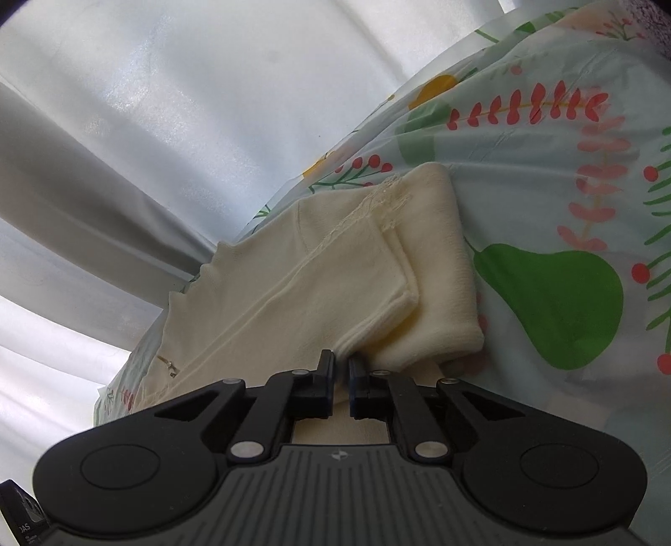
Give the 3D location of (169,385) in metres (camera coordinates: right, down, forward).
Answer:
(-0.184, 0.107, 0.292)

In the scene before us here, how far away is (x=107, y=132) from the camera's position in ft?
0.84

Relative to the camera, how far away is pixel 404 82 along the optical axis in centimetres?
32.3

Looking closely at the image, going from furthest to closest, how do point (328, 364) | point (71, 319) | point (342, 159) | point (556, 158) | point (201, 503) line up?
1. point (71, 319)
2. point (342, 159)
3. point (556, 158)
4. point (328, 364)
5. point (201, 503)

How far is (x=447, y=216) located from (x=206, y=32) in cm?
30.3

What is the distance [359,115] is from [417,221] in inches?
9.85

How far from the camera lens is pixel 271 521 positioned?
0.125ft

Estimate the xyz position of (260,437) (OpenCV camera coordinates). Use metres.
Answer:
(-0.017, 0.033, 0.061)

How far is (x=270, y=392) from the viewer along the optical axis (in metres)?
0.08

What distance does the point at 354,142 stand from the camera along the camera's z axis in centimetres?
32.3

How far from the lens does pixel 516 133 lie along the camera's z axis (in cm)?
16.6

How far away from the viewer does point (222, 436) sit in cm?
6.8

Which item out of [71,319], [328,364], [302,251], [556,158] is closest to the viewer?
[328,364]

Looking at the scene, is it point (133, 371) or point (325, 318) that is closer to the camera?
point (325, 318)

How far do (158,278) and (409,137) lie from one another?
393 millimetres

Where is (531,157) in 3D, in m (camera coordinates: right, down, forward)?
(0.116, -0.078, 0.154)

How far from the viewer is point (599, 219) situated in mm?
115

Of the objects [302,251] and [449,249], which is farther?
[302,251]

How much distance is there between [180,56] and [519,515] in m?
0.40

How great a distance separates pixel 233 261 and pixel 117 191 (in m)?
0.20

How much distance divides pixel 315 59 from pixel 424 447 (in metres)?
0.36

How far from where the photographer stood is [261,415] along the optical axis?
0.07 metres

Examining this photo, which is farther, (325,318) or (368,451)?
(325,318)
